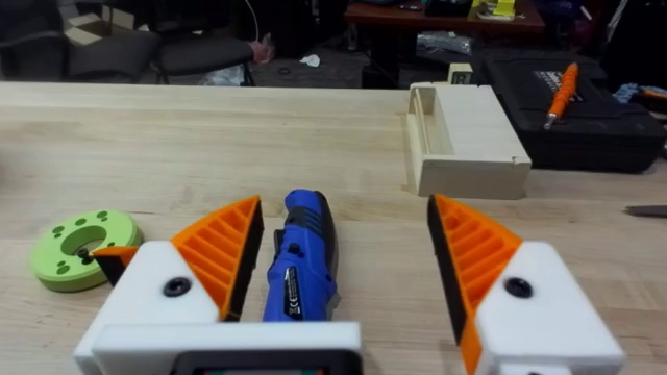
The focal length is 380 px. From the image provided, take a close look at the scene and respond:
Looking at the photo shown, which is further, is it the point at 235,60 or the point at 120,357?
the point at 235,60

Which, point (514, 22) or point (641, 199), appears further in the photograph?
point (514, 22)

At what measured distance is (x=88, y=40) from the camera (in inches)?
114.69

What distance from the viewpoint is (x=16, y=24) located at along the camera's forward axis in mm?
1620

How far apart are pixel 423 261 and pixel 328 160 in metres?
0.19

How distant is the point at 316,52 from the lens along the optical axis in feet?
10.72

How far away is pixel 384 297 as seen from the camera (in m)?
0.33

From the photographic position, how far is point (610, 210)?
411 mm

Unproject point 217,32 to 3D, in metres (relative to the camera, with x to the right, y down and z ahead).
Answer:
(-0.734, -0.907, 2.318)

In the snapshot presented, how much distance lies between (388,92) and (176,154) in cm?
34.5

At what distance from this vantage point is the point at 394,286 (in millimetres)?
338

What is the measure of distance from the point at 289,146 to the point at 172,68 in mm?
1710

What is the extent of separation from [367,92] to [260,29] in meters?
2.73

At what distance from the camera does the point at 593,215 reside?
16.02 inches

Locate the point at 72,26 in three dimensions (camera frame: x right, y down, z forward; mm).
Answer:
(-2209, -1293, 3166)

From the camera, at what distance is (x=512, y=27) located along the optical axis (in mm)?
1250

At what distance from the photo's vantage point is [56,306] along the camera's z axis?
324 mm

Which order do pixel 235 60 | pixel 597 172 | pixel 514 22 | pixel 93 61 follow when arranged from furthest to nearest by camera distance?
pixel 235 60
pixel 93 61
pixel 514 22
pixel 597 172

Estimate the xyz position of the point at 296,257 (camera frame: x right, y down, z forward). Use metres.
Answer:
(-0.034, 0.063, 0.313)

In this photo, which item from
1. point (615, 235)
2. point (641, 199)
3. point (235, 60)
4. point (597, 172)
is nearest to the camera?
point (615, 235)

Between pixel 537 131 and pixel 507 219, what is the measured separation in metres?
0.11

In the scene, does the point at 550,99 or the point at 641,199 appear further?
the point at 550,99

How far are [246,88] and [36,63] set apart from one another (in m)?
1.35
